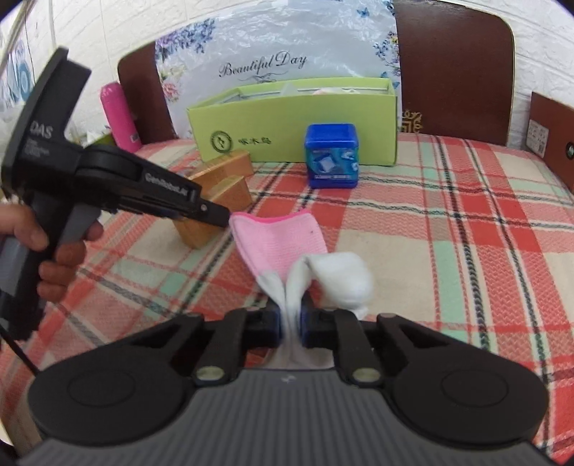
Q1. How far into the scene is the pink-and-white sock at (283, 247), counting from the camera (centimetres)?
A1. 15.7cm

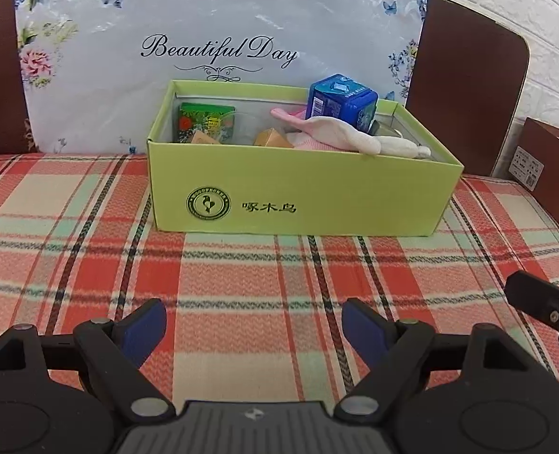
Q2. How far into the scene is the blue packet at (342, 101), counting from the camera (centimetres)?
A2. 32.4cm

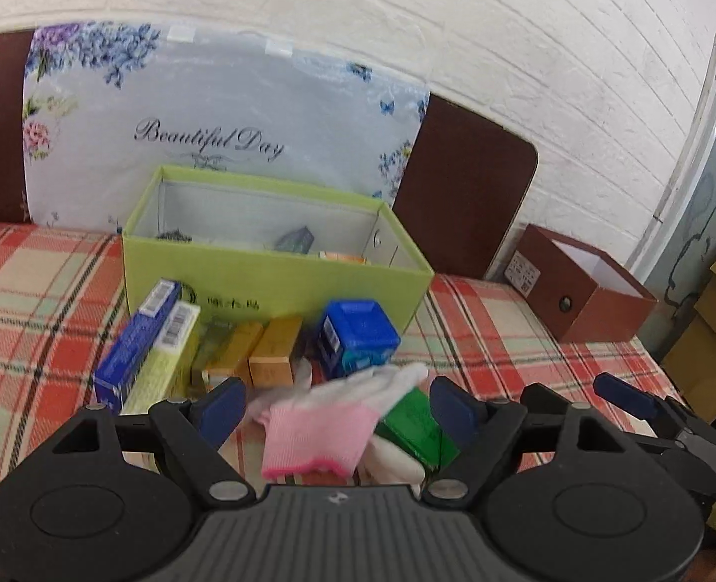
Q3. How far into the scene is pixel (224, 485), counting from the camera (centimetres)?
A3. 6.0cm

